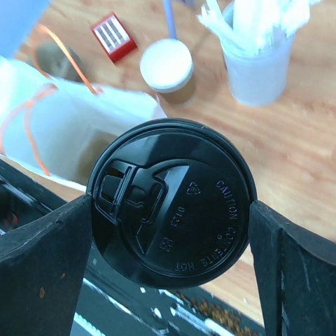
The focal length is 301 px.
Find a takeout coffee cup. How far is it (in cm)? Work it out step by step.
Position in the image: (172, 203)
Opposite edges: (159, 119), (186, 287)
Span in the image = √((186 − 159)² + (287 − 119)²) = 170 px
Physical span ≈ 8.1 cm
Distance from the camera = focal length × physical span / span in the image = 301 × 8.1 / 170 = 14.3 cm
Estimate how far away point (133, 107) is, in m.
0.32
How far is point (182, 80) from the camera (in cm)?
49.1
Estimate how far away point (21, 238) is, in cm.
9.1
